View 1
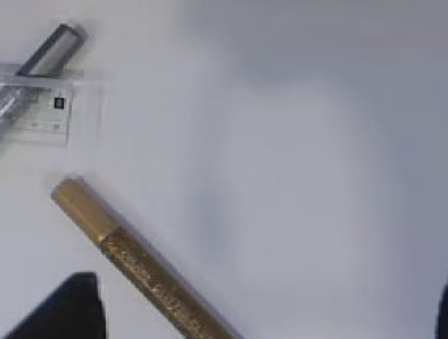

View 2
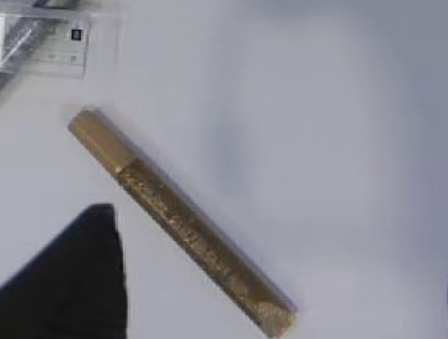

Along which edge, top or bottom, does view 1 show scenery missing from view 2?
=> Top
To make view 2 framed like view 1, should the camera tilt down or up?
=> Up
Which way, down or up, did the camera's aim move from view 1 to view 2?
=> Down
